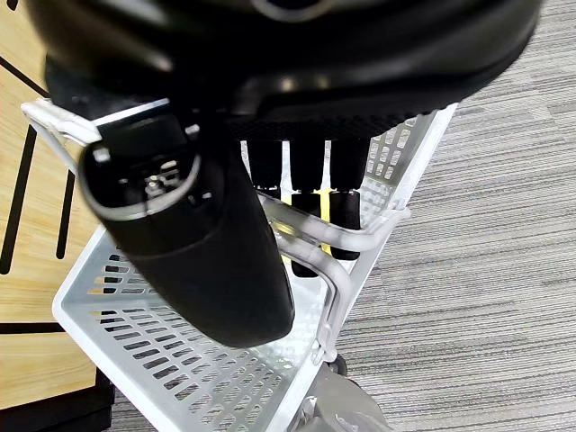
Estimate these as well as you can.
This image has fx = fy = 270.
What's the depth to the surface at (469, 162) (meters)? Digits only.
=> 0.650
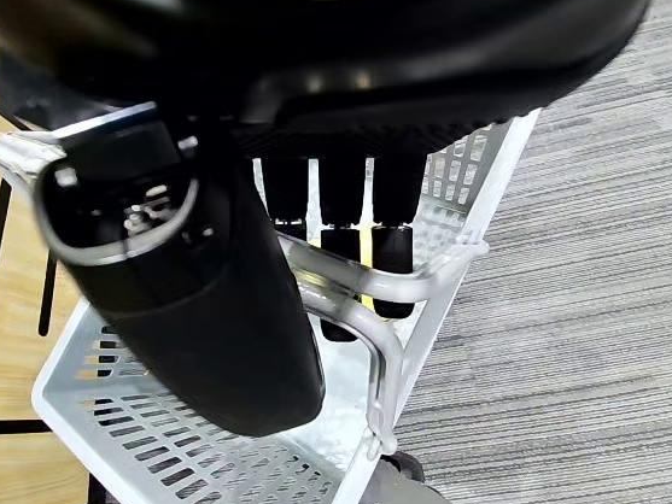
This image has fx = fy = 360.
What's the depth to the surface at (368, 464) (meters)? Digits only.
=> 0.218
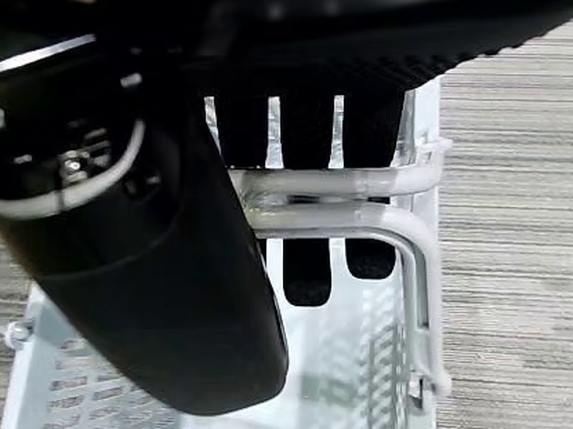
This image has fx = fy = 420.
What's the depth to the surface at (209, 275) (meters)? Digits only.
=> 0.067
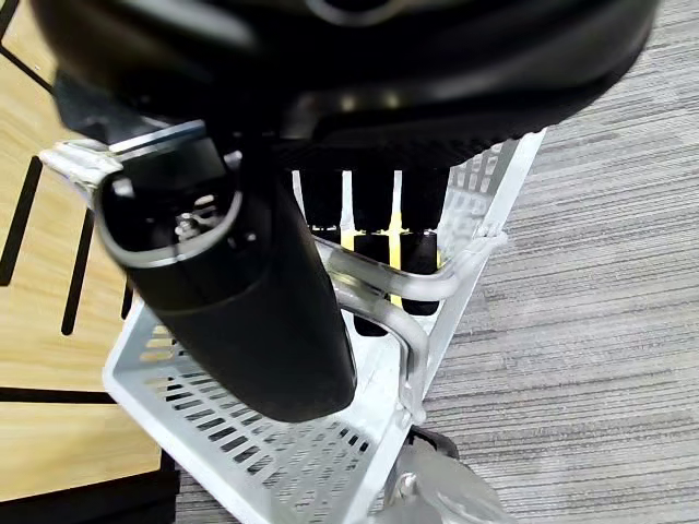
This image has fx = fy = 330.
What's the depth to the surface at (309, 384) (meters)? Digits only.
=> 0.093
